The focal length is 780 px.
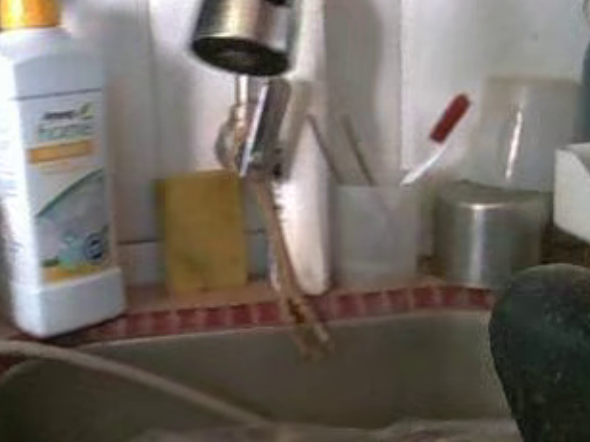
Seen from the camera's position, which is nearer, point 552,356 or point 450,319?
point 552,356

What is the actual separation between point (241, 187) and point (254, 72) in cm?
20.3

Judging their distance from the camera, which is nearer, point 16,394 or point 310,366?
point 16,394

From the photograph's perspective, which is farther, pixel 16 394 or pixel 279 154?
pixel 279 154

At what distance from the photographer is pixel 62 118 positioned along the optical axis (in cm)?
48.8

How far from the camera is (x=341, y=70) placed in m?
0.619

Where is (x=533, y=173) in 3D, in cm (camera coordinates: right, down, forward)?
(17.2, -3.4, 60.6)

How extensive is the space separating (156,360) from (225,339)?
0.052 metres

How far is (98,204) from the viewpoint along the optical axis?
0.517 metres

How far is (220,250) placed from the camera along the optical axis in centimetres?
59.3

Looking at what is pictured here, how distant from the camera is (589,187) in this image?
558 mm

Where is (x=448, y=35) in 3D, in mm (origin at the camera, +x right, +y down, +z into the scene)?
(115, -143, 633)

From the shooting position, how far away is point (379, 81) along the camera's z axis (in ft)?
2.059

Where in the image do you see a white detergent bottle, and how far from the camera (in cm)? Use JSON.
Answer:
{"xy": [47, 187], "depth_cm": 48.8}

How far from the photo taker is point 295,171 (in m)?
0.563

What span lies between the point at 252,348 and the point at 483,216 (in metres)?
0.193

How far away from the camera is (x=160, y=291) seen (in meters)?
0.589

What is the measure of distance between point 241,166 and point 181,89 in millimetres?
94
